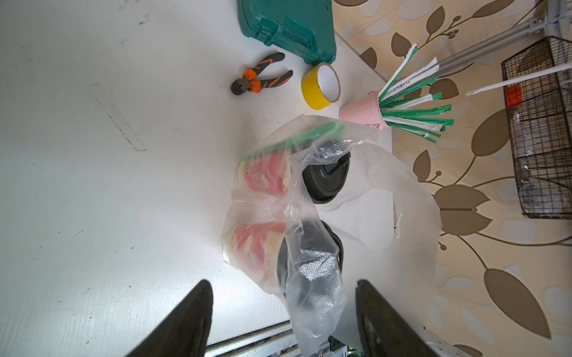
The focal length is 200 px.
measured depth of point 317,24: 44.6 centimeters
measured depth of point 385,36: 62.4 centimeters
measured depth of point 374,69: 75.9 centimeters
measured depth of point 109,309: 23.9 centimeters
